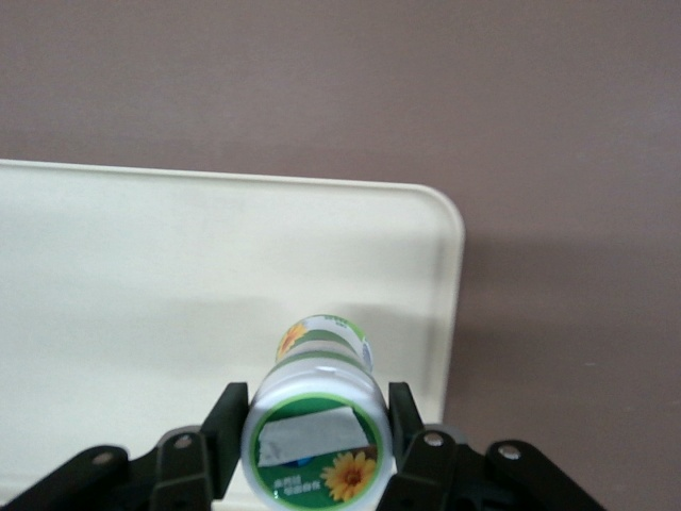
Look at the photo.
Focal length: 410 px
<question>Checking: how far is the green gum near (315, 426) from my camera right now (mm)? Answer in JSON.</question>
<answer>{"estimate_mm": 138}</answer>
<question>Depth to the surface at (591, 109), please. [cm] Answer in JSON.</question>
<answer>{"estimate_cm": 26.0}</answer>
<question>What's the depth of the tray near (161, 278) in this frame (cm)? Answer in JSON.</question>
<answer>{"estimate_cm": 29.2}</answer>
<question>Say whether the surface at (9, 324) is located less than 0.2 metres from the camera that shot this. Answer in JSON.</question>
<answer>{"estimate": false}</answer>
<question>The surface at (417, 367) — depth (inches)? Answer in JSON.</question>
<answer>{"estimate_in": 11.7}</answer>
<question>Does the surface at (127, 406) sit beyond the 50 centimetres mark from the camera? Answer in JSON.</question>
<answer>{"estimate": false}</answer>
